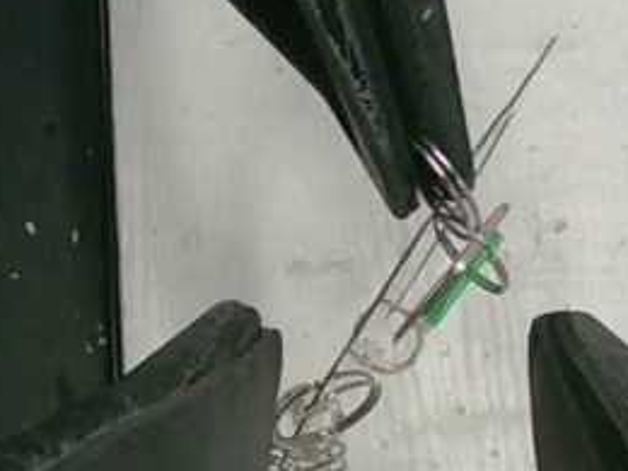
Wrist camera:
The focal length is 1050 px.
1. what is distance of point (88, 378) to the camera
(Unit: inches) Write numbers in words.
fourteen inches
2. Who is nearer to the camera, point (378, 61) or point (235, 20)?
point (378, 61)
3. How far is point (160, 433) from me, looking through this camera, in inches? Write numbers in words.
four inches
4. Tell me the distance from the viewpoint to point (189, 218). (Unit: inches) Write numbers in words.
fourteen inches
5. Can you measure point (235, 20) to point (189, 218), in inches? Write numbers in words.
three inches
